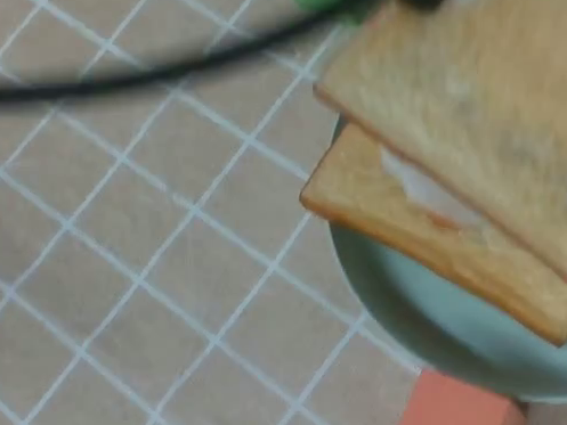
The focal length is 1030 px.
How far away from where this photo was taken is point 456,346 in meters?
0.39

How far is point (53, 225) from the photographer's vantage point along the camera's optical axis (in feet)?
1.60

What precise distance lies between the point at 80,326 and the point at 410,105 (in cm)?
21.1

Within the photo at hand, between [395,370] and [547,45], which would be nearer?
[547,45]

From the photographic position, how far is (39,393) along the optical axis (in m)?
0.46

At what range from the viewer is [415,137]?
1.039 feet

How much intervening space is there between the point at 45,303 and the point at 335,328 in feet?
0.45

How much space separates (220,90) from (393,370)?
15.9 centimetres

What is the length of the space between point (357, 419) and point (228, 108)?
158 mm

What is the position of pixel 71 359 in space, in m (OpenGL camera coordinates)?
(-0.092, -0.064, -0.458)

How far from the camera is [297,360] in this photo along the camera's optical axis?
420 millimetres

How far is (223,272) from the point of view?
1.469 ft

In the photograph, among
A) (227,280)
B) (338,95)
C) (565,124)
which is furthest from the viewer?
(227,280)

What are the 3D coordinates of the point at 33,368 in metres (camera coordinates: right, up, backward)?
(-0.109, -0.069, -0.463)

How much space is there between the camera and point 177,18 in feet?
1.66

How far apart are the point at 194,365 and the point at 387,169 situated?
118 millimetres

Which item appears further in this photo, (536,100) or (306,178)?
(306,178)

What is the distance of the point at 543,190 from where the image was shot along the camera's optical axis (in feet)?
0.99

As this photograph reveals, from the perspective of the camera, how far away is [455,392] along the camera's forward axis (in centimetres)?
35.9

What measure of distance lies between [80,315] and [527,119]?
0.785 ft

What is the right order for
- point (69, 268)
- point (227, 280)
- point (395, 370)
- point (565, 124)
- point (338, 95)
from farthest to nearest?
point (69, 268) > point (227, 280) > point (395, 370) > point (338, 95) > point (565, 124)

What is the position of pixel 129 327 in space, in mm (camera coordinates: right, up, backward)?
(-66, -50, -454)

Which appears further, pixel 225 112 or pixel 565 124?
pixel 225 112
